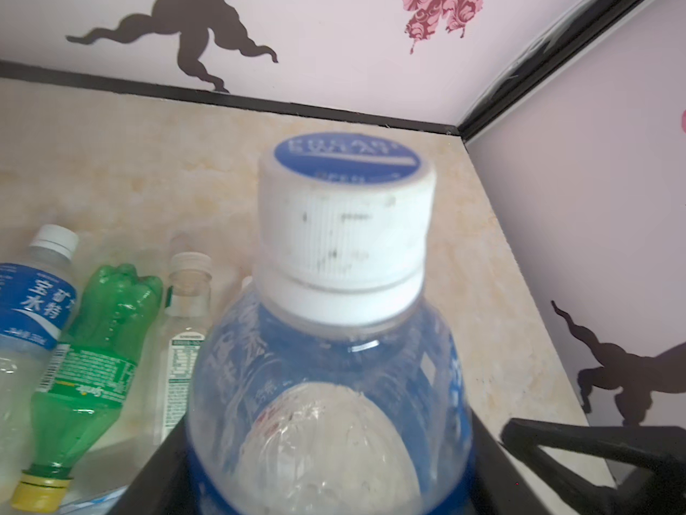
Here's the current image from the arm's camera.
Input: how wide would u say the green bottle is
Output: 5.8 centimetres
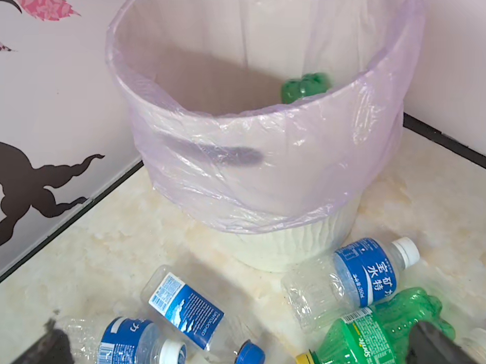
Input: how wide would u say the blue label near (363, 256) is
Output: 4.5 centimetres
